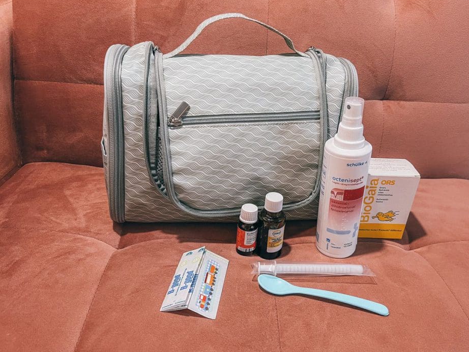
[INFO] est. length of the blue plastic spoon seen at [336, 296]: 15.2 cm
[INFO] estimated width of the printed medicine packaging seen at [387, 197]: 6.2 cm
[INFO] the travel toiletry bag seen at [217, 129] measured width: 32.0 cm
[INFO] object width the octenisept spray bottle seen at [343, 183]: 5.1 cm
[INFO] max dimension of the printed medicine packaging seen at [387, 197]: 10.3 cm
